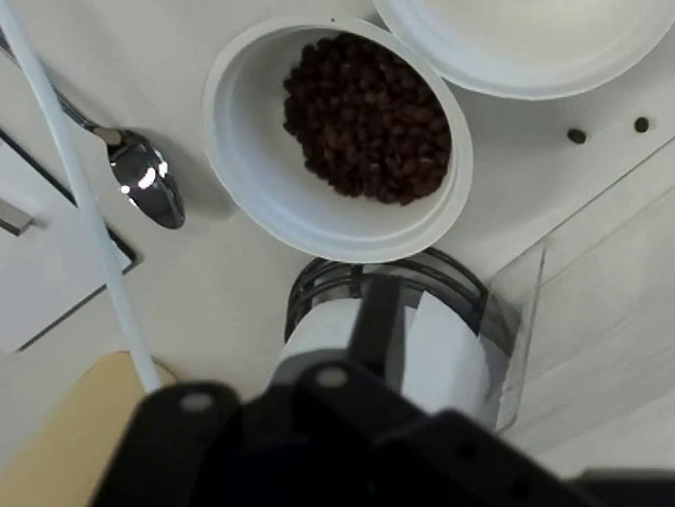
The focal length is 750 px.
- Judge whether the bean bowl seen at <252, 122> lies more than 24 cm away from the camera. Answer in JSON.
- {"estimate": true}
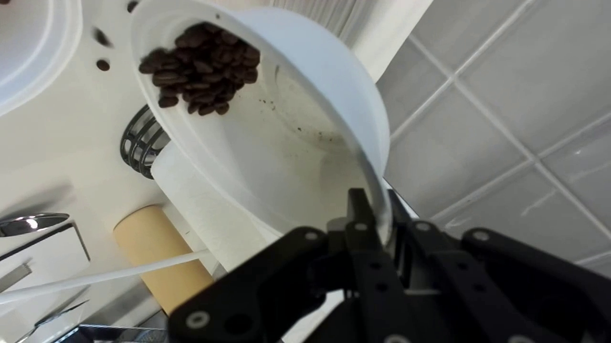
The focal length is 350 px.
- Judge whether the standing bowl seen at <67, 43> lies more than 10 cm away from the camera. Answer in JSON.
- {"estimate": true}
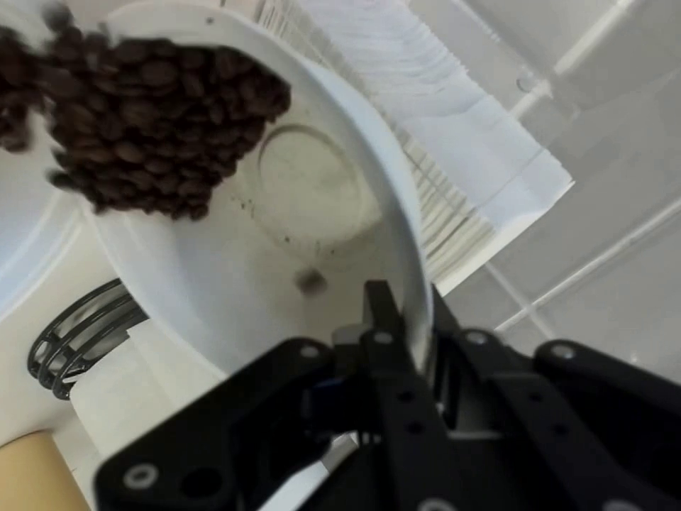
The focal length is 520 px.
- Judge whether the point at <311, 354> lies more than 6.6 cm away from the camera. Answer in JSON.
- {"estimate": true}
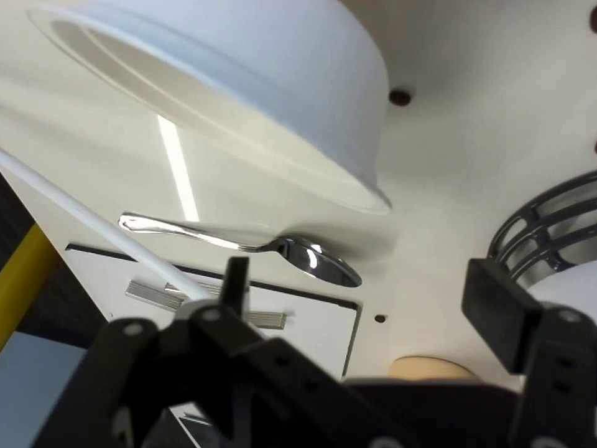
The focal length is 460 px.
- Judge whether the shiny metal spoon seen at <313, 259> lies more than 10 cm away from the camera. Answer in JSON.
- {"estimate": true}
